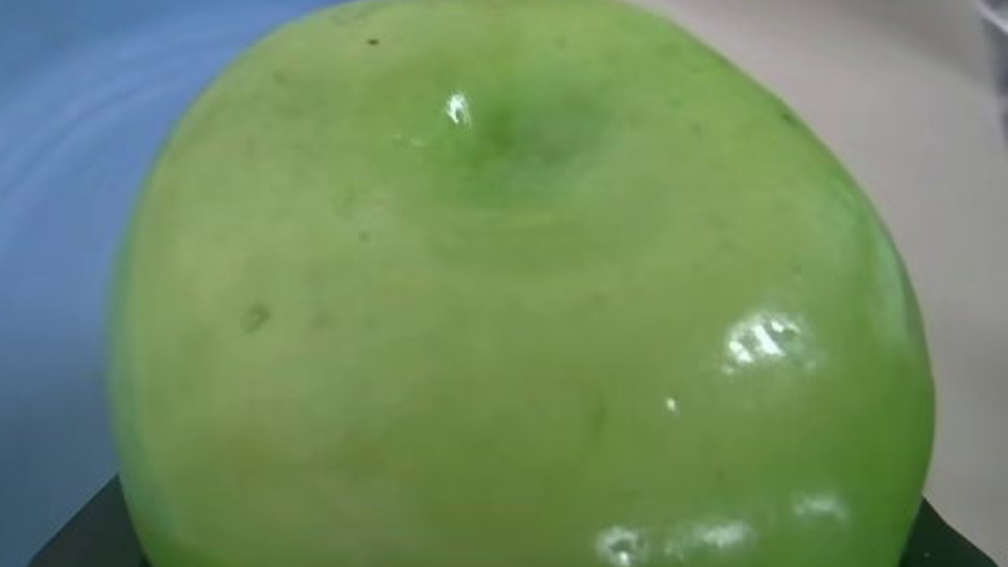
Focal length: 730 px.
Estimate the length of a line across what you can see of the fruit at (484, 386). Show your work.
Actual span: about 7.2 cm
Edge pixels: (111, 386), (933, 386)
Apparent span = 933 - 111 = 822 px
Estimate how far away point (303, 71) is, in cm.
6.3
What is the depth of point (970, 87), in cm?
29.5
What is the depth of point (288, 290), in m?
0.055
